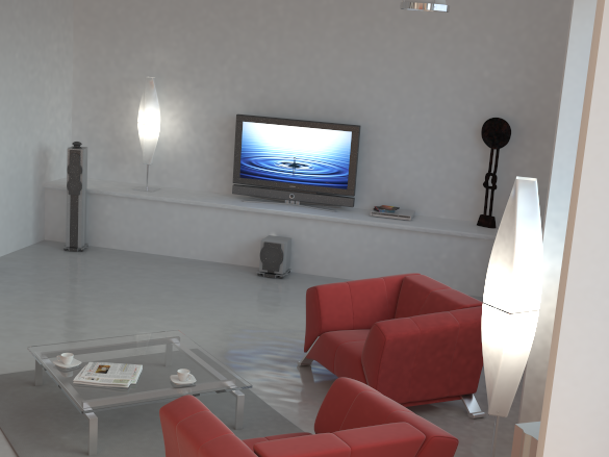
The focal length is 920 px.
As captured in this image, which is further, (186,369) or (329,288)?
(329,288)

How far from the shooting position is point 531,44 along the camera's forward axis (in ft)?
30.7

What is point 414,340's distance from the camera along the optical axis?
5961 mm

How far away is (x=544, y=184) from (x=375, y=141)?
1.83 metres

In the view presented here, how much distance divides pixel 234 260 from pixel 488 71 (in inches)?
131

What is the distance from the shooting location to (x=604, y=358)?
269cm

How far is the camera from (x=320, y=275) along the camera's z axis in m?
9.71

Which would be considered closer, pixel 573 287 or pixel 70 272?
pixel 573 287

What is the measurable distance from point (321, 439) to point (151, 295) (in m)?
4.79

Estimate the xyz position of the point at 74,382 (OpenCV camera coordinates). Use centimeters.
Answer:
(-140, 94, 561)

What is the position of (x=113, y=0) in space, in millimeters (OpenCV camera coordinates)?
(-2125, -2543, 10334)

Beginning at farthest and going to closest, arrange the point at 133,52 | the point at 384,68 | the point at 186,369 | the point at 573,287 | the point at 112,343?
the point at 133,52, the point at 384,68, the point at 112,343, the point at 186,369, the point at 573,287

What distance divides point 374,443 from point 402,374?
6.62ft

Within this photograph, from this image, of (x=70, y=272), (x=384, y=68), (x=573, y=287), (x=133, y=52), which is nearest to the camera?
(x=573, y=287)

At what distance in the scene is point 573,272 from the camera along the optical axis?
266cm

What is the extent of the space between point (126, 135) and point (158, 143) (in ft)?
1.32

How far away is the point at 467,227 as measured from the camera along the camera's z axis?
9470 millimetres

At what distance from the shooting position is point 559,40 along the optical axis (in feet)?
30.4

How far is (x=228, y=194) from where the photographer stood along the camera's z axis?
1040 centimetres

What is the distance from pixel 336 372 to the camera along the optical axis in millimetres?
6380

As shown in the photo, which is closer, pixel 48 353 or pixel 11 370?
pixel 48 353

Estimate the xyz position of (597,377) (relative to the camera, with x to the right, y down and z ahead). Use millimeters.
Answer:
(858, 437, 2702)

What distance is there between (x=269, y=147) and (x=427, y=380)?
14.6 feet
